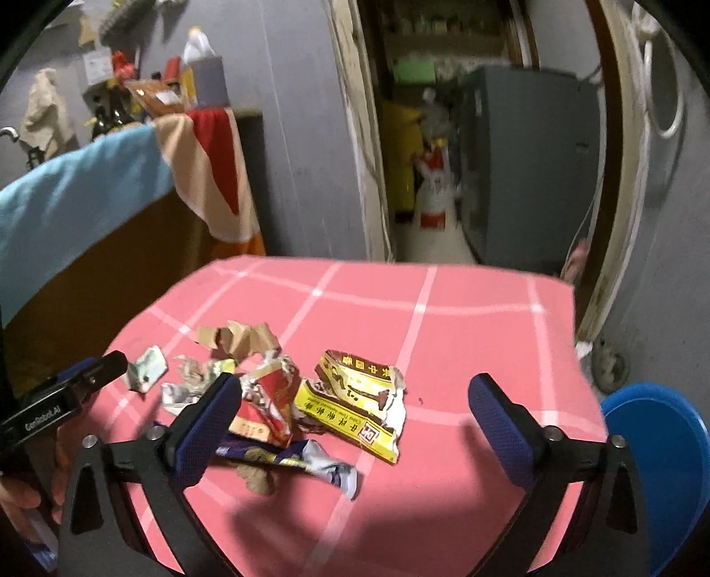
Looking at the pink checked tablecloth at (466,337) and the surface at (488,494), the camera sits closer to the surface at (488,494).
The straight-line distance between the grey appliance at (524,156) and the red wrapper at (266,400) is 1.011 meters.
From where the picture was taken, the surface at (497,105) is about 0.633 meters away.
